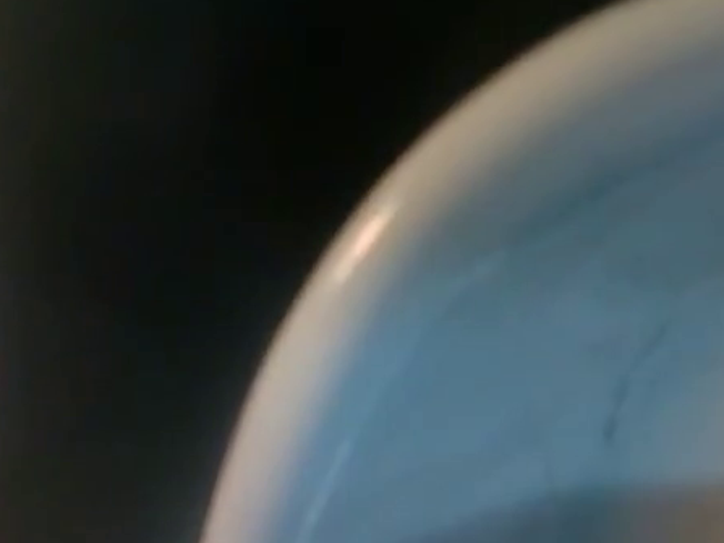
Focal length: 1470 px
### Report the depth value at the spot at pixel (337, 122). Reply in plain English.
I'd estimate 10.9 cm.

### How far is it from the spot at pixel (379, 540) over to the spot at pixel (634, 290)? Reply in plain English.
Around 2.7 cm, point to point.

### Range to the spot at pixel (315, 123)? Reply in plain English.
It's 10.9 cm away.

